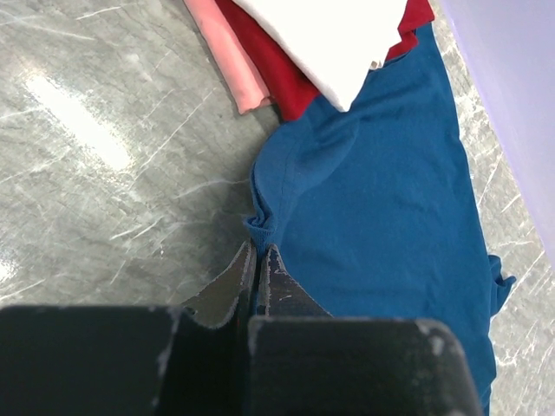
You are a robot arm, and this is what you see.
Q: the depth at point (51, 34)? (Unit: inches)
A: The depth is 8.7 in.
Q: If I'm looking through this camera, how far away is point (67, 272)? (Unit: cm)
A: 23.7 cm from the camera.
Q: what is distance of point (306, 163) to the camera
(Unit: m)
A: Maybe 0.296 m.
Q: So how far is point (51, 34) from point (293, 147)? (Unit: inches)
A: 7.4 in
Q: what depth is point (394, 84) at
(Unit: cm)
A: Approximately 36.3 cm.
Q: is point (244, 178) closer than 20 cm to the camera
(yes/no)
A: no
